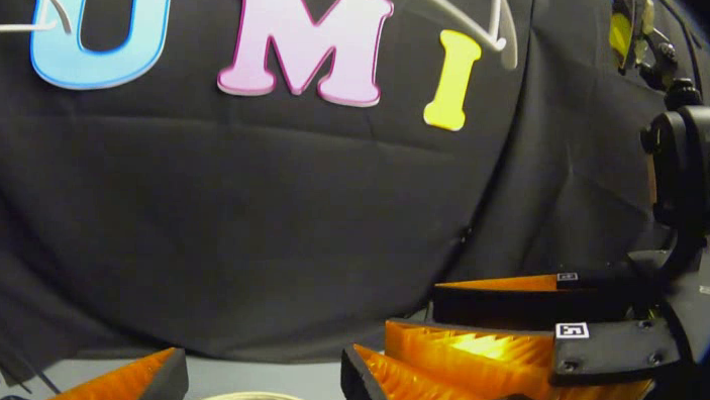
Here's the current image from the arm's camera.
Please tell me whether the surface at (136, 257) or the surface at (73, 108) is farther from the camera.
surface at (136, 257)
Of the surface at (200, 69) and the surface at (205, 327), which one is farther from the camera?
surface at (205, 327)
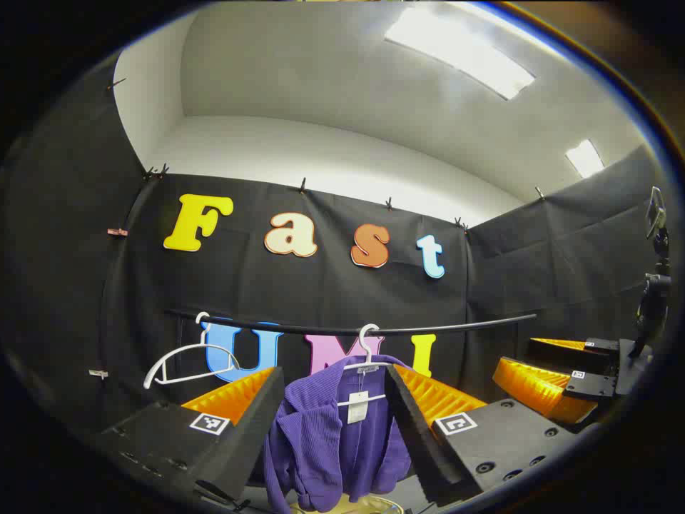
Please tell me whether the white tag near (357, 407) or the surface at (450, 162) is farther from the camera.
surface at (450, 162)
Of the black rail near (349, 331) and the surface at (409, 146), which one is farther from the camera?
surface at (409, 146)
